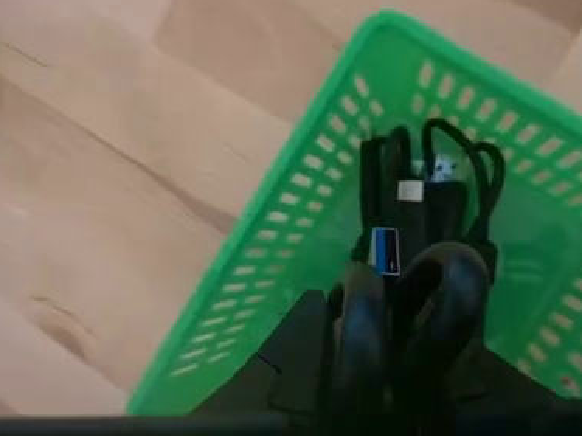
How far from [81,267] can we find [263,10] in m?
0.142

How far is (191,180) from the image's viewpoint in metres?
0.222

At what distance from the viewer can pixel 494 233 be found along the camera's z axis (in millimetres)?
190

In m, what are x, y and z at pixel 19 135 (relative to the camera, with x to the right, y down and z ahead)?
(-0.129, -0.039, 0.242)

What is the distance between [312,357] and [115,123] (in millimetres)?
190

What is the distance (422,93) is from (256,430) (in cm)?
15.0

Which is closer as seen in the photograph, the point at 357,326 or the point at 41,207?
the point at 357,326

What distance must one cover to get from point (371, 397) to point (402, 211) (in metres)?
0.097

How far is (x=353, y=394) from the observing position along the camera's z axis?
0.233ft

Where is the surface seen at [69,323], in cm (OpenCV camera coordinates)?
(-10.4, 5.0, 23.8)

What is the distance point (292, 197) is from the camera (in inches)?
6.73

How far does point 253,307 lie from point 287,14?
0.122 metres

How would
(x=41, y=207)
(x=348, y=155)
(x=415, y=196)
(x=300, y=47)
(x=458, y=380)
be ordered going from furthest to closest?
(x=41, y=207) → (x=300, y=47) → (x=348, y=155) → (x=415, y=196) → (x=458, y=380)

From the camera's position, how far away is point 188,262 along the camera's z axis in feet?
0.732

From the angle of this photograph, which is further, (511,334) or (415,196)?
(511,334)

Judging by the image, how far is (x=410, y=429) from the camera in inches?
2.97

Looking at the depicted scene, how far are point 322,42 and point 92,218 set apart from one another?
13.0 centimetres

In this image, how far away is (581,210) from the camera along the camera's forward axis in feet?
0.561

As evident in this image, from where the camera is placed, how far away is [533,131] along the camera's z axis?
5.76 inches

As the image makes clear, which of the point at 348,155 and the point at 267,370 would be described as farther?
the point at 348,155

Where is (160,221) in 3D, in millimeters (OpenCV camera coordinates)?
(-58, 1, 226)

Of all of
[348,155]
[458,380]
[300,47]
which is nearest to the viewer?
[458,380]

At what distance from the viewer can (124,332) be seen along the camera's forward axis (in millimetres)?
231
